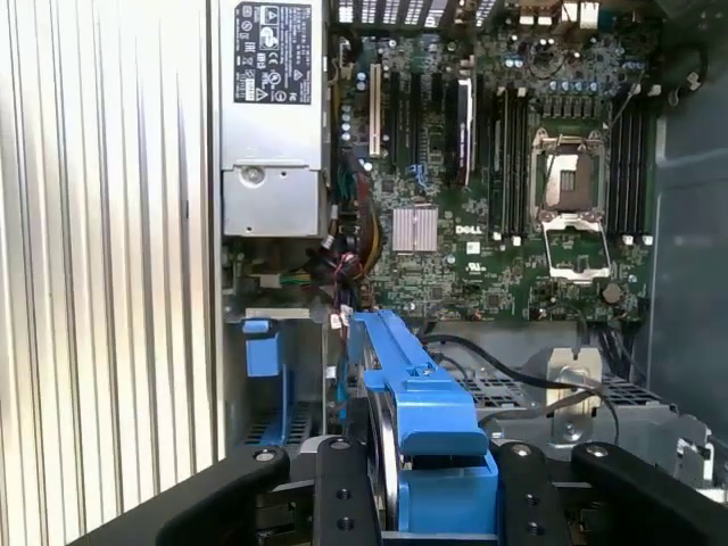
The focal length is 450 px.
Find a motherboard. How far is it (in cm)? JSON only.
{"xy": [527, 148], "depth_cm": 44.3}
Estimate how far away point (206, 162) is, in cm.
29.1
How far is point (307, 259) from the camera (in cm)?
41.9
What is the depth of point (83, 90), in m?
0.448
